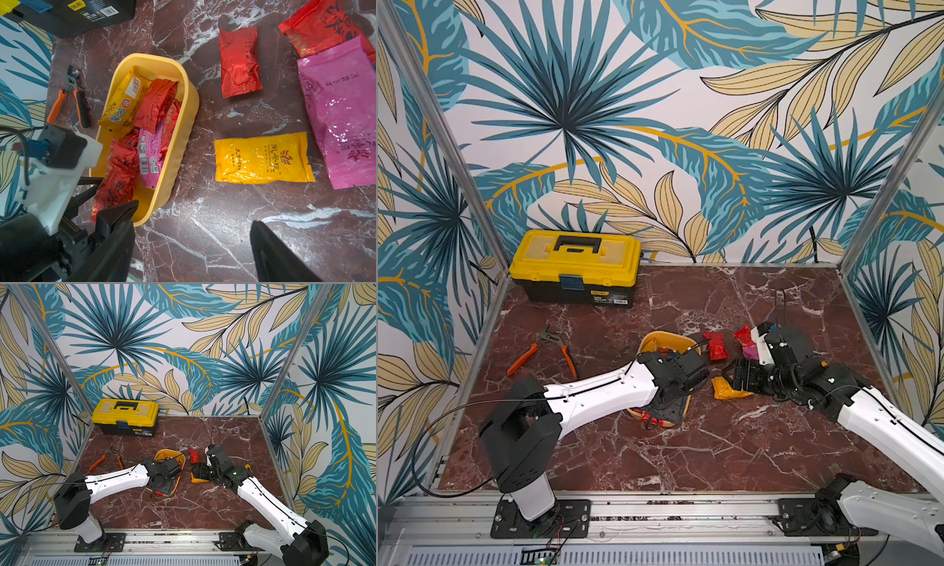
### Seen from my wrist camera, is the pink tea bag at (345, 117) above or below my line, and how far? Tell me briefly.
It's 3.5 cm up.

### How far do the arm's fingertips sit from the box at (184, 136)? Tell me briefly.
16.5 cm in a straight line.

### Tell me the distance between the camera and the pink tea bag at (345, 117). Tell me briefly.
15.8 cm or so.

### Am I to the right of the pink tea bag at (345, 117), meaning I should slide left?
no

